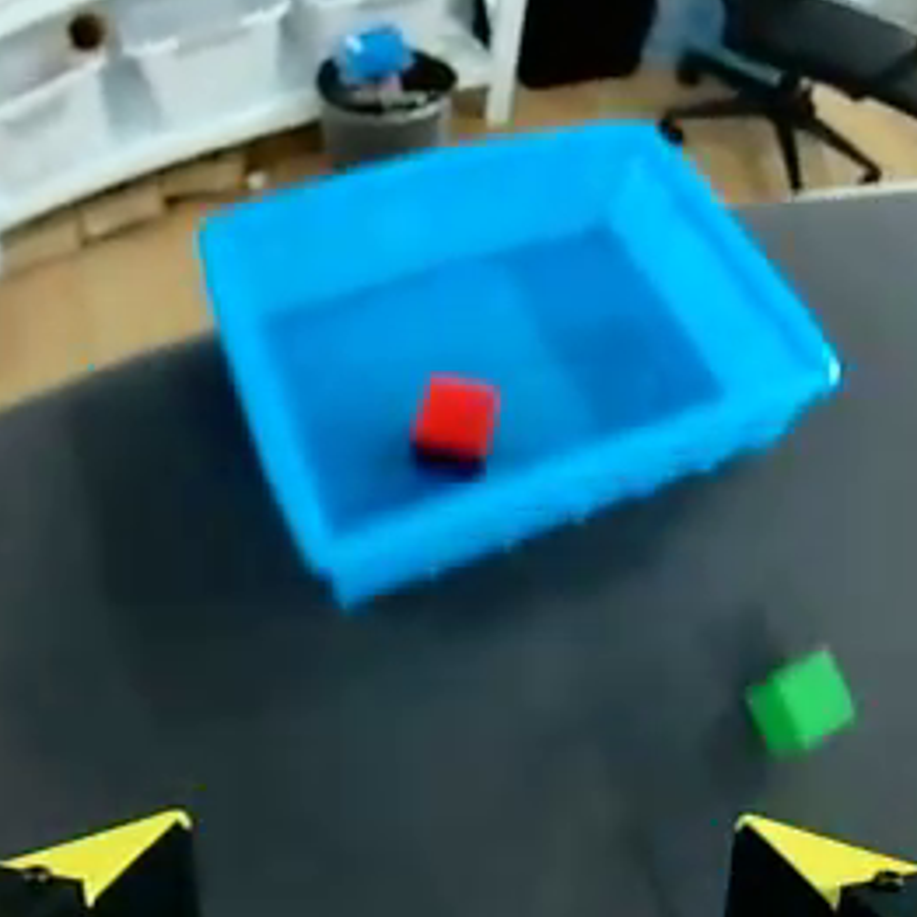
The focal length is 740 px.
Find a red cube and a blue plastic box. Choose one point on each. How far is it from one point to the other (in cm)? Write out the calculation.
Red cube: at (456, 414), depth ≈ 29.6 cm
Blue plastic box: at (565, 267), depth ≈ 36.5 cm
Offset in the image plane ≈ 11.0 cm
Depth offset = 36.5 - 29.6 = 6.9 cm
Straight-line distance = √(offset in the image plane² + depth offset²) = √(11.0² + 6.9²) = 13.0 cm
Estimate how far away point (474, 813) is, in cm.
27.3
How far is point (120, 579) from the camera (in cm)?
29.4
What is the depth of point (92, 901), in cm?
7.5
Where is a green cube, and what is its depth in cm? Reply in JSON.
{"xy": [799, 705], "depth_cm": 26.8}
